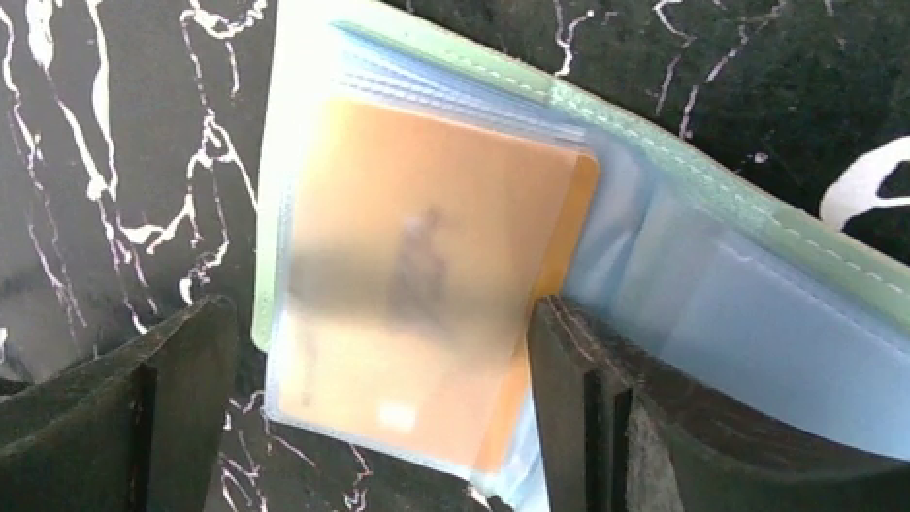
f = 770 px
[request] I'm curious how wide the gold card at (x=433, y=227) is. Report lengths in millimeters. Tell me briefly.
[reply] The real-world width of the gold card at (x=433, y=227) is close to 48 millimeters.
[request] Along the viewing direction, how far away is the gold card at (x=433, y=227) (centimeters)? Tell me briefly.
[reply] Measured from the camera, the gold card at (x=433, y=227) is 14.1 centimeters away.
